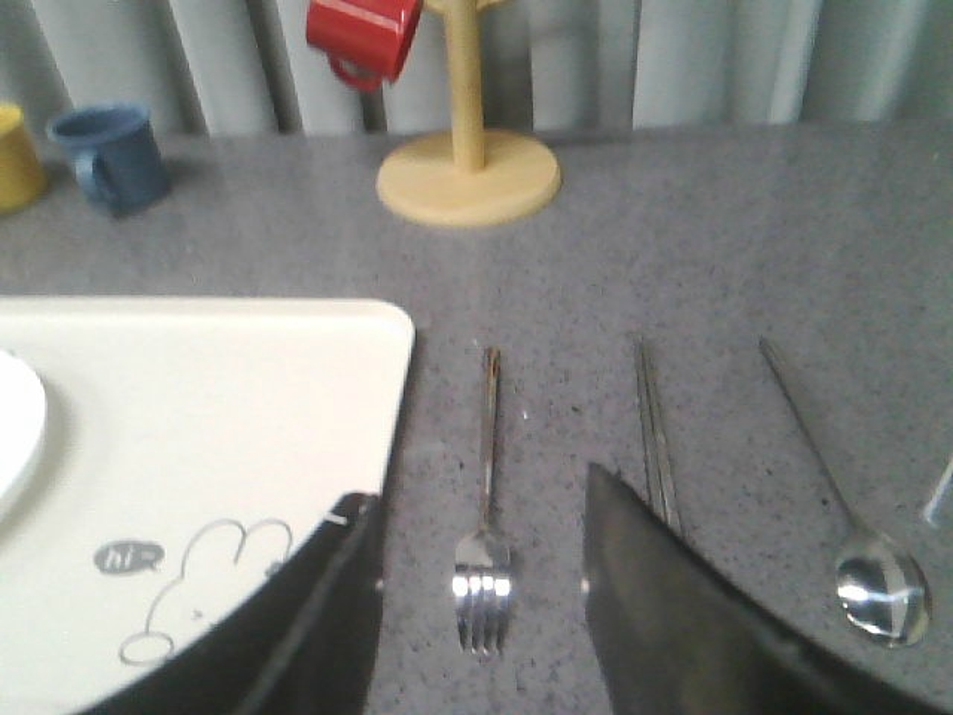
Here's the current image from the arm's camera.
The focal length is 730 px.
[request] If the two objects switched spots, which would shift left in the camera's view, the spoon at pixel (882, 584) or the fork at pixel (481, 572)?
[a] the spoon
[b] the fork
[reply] [a] the spoon
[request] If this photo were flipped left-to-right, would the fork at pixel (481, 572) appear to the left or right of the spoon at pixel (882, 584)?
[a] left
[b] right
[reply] [b] right
